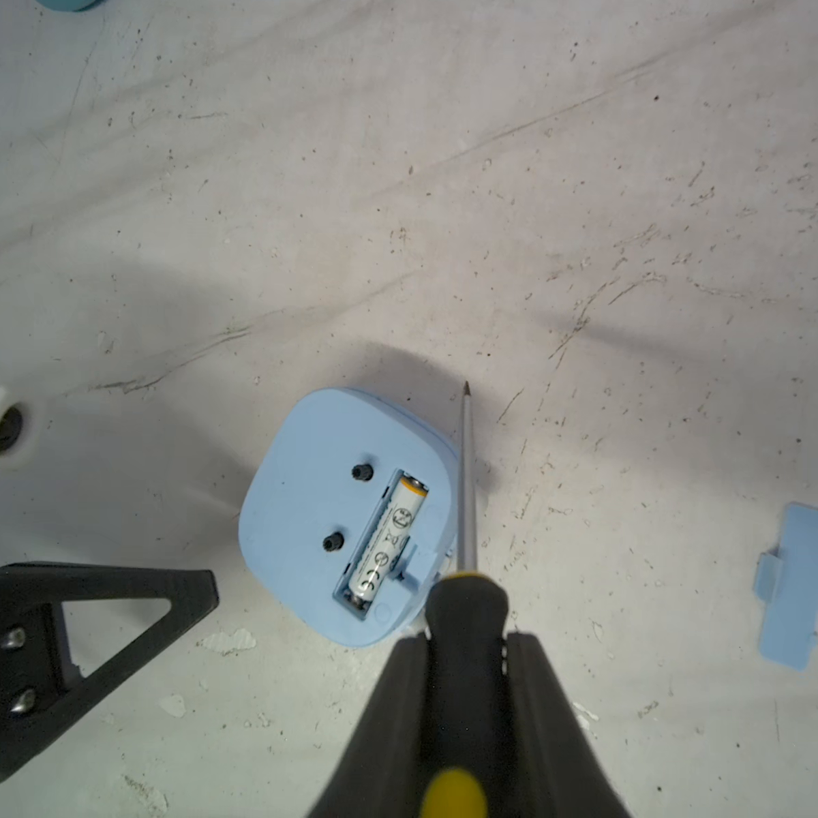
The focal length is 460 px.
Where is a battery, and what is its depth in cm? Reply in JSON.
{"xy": [390, 535], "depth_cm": 18.9}
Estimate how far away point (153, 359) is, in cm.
28.0
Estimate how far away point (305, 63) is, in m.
0.274
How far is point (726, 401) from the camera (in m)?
0.195
